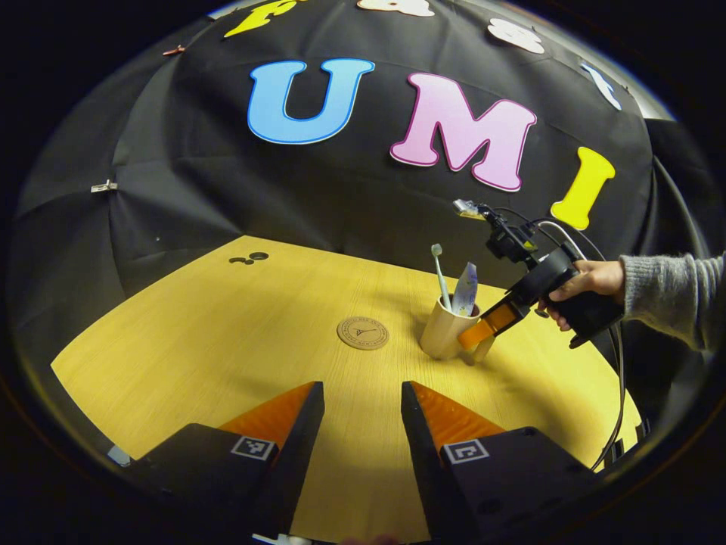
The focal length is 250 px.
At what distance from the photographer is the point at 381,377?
0.321 m

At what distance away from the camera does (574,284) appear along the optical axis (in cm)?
21.0

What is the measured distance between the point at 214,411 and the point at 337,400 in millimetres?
161

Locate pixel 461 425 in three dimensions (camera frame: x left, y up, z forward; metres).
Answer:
(-0.048, -0.083, 0.088)

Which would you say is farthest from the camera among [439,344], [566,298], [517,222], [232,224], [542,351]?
[232,224]

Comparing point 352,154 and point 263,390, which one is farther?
point 352,154

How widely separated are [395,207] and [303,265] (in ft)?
0.961

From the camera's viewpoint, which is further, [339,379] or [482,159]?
[482,159]

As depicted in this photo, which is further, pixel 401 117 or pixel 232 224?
pixel 232 224

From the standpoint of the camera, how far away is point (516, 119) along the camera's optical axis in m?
0.408

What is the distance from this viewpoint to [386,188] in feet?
1.897

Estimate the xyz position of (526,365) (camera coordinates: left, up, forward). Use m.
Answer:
(-0.326, -0.209, 0.367)

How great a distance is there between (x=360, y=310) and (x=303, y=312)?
114mm

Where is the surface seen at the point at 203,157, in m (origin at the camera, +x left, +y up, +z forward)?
(0.479, 0.394, 0.530)

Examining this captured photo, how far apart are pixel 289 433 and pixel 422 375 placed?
29.2 centimetres

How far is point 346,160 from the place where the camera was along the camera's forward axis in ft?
1.787

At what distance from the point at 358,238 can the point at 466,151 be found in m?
0.398

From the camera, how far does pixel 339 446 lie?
205mm

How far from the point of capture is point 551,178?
18.64 inches

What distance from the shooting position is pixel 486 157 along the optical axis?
0.486 meters

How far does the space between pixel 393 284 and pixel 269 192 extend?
456 mm

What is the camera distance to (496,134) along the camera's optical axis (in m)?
0.446

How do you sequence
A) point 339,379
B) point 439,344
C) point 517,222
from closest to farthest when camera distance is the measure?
point 339,379 → point 439,344 → point 517,222
